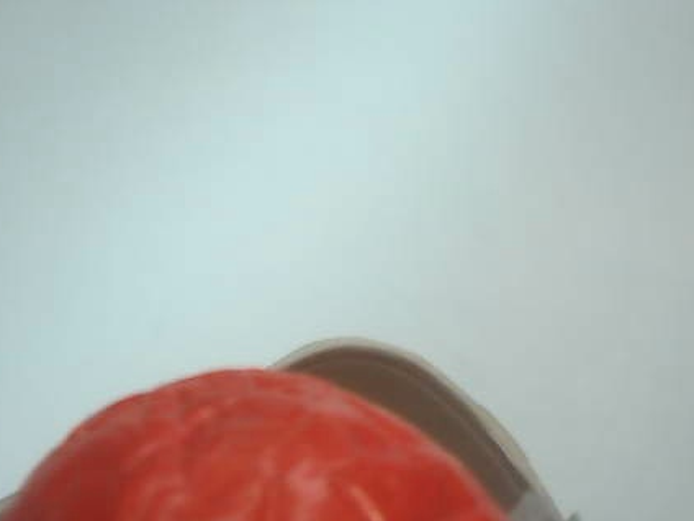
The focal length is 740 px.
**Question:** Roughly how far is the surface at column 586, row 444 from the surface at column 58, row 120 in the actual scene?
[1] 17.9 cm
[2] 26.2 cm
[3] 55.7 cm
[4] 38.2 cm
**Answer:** [2] 26.2 cm

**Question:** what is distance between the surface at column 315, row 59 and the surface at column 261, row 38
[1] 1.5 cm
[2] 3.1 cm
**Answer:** [2] 3.1 cm

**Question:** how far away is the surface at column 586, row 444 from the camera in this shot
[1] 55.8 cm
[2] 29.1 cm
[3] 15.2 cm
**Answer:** [2] 29.1 cm

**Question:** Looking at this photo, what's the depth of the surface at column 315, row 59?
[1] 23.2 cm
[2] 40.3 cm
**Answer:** [2] 40.3 cm

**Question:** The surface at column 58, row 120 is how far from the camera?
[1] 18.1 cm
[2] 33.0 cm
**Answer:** [2] 33.0 cm

